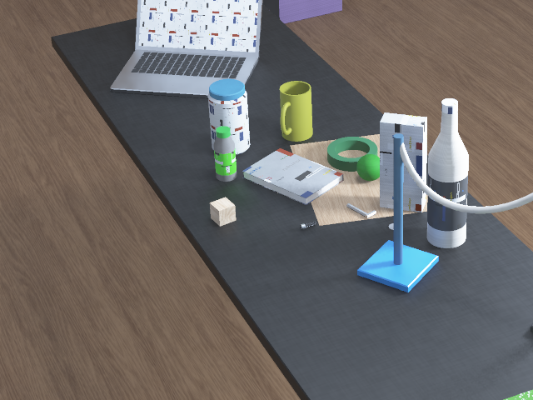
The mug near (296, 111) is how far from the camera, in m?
2.97 metres
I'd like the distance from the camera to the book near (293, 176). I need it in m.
2.86 metres
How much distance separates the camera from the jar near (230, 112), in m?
2.91 metres
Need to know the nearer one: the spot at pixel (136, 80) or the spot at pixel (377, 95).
the spot at pixel (136, 80)
